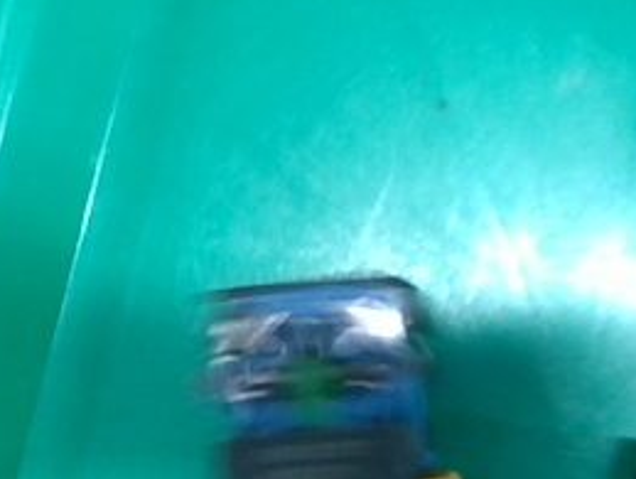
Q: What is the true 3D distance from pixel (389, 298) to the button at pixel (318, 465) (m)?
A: Best guess: 0.028m.
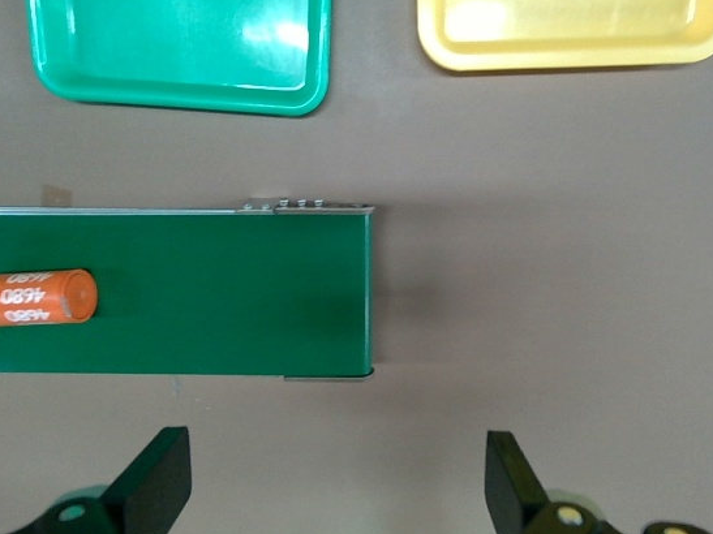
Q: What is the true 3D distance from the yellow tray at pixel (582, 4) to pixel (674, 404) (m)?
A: Best guess: 0.417m.
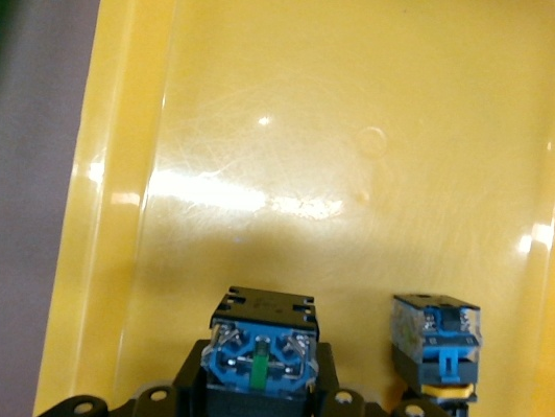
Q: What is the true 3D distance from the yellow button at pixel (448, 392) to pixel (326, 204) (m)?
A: Best guess: 0.103m.
